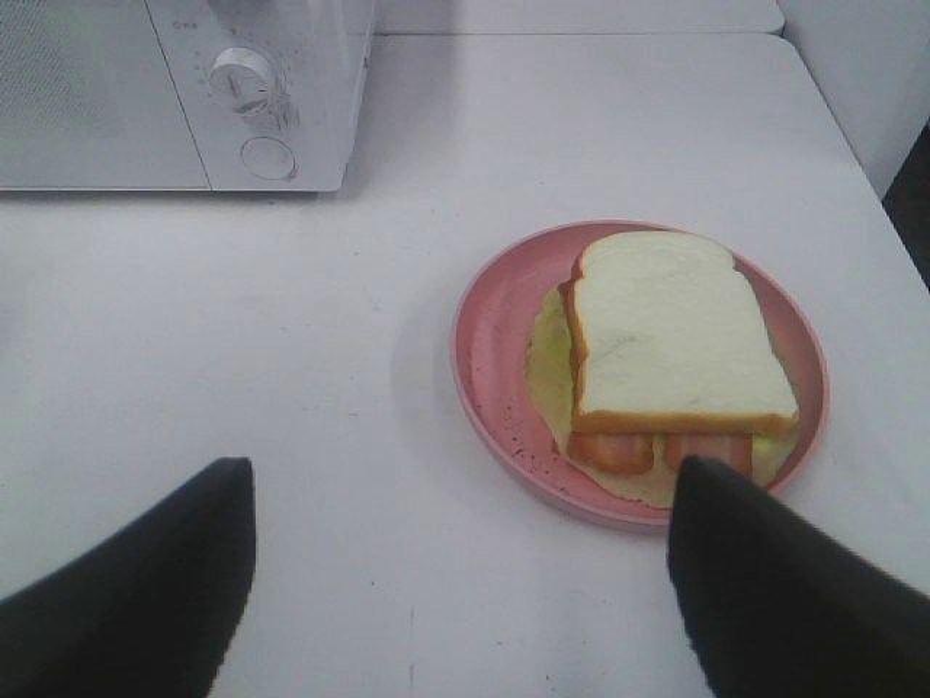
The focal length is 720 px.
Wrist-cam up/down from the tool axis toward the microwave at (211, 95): Up
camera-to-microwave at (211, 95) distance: 18.2 inches
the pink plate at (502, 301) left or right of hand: Right
